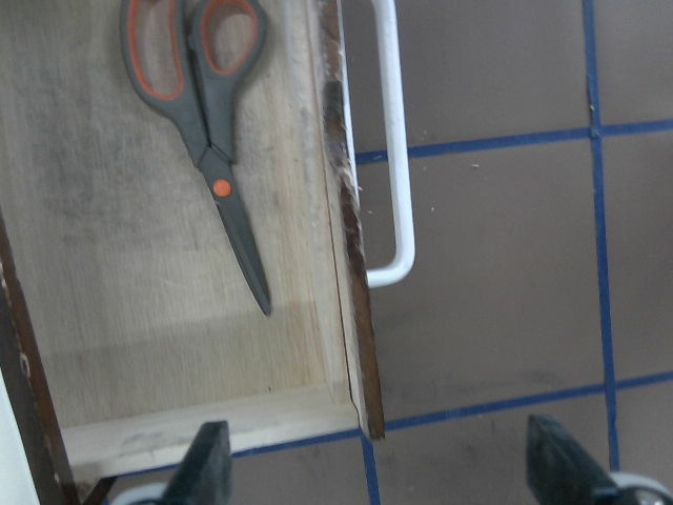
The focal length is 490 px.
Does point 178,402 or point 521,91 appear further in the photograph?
point 521,91

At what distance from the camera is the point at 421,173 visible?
1.387ft

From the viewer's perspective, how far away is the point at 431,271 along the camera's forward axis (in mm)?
435

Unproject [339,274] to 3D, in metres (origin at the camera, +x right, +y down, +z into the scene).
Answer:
(0.001, 0.010, 0.248)

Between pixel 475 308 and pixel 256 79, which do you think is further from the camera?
pixel 475 308

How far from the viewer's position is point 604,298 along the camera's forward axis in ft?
1.489

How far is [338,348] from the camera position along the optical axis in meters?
0.273

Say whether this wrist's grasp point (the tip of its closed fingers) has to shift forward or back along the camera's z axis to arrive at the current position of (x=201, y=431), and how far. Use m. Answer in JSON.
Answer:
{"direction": "back", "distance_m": 0.021}

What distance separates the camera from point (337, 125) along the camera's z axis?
0.235m

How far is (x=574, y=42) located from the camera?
42.1 cm

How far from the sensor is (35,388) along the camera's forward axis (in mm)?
205

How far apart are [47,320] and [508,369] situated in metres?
0.374

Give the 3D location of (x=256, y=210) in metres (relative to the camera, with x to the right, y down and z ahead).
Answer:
(-0.049, -0.026, 0.291)

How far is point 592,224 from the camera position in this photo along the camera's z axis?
444mm

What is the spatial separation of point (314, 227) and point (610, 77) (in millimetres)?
331

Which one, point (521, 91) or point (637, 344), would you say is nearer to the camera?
point (521, 91)

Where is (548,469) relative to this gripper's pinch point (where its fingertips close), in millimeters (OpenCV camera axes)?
(44, 0, -31)

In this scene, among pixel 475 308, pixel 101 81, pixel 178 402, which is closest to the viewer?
pixel 101 81

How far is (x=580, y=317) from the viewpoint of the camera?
1.489 ft

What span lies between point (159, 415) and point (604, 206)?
405 millimetres

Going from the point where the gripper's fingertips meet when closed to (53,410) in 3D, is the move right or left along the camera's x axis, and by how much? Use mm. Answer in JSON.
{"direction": "left", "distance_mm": 137}

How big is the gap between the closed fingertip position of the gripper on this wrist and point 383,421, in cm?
9.4

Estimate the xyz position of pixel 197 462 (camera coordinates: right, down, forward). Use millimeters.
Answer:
(-35, 52, 121)

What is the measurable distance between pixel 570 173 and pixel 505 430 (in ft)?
0.805

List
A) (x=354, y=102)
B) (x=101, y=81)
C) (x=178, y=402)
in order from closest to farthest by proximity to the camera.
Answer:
1. (x=101, y=81)
2. (x=178, y=402)
3. (x=354, y=102)

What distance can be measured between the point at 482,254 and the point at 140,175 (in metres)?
0.293

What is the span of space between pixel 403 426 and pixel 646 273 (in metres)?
0.268
